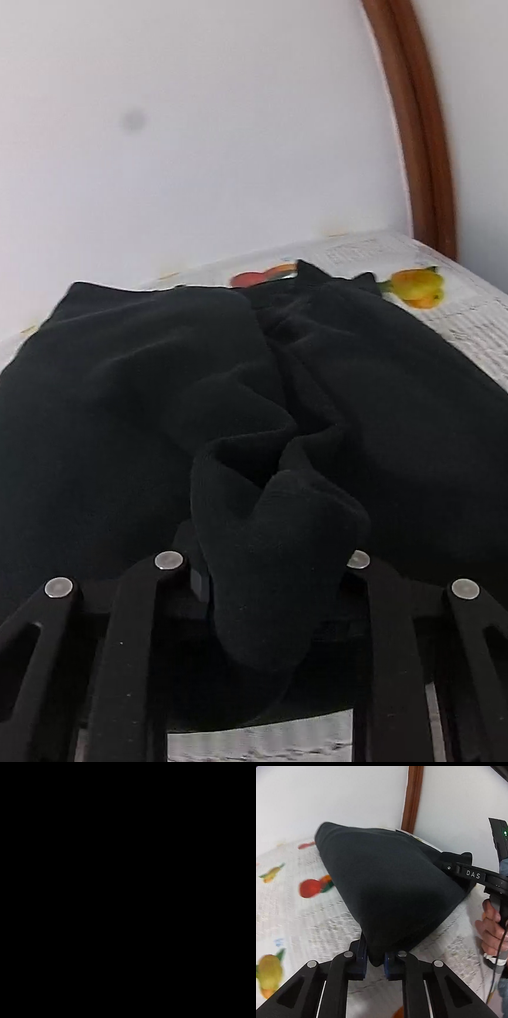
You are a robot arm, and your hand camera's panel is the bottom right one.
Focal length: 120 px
Q1. In this picture, how far from the camera is the spot at pixel (474, 894)?
A1. 8.7 inches

Q2. For this image, determine the depth of the spot at pixel (377, 825).
A2. 20.3 inches

Q3. Which is closer to the camera if you compare the spot at pixel (427, 940) and the spot at pixel (304, 873)?
A3. The spot at pixel (427, 940)

Q4. Check which of the spot at pixel (375, 938) and the spot at pixel (275, 917) is farther from the camera.
A4. The spot at pixel (275, 917)

Q5. Camera distance of the spot at pixel (359, 986)?
A5. 3.2 inches

